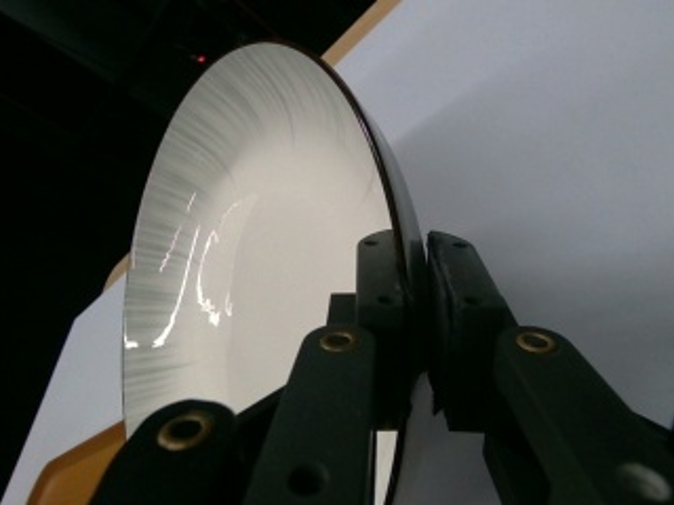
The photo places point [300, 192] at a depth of 6 inches.
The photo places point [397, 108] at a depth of 10 inches.
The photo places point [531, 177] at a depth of 7 inches.
